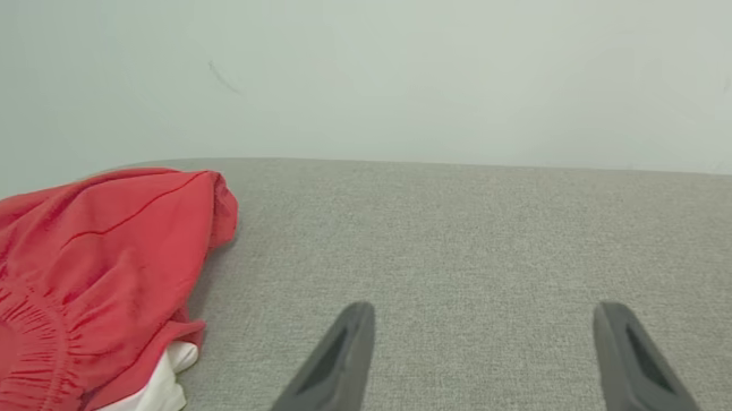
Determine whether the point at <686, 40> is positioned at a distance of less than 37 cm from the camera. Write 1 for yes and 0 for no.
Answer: 0
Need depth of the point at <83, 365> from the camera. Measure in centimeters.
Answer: Maybe 22.0 cm.
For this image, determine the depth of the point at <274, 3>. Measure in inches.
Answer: The point at <274, 3> sits about 22.3 in away.
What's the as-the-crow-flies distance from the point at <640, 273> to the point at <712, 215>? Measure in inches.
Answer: I'd say 4.1 in.
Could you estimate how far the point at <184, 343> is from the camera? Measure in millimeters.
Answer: 256 mm or so.
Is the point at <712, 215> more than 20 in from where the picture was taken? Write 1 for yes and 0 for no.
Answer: 0
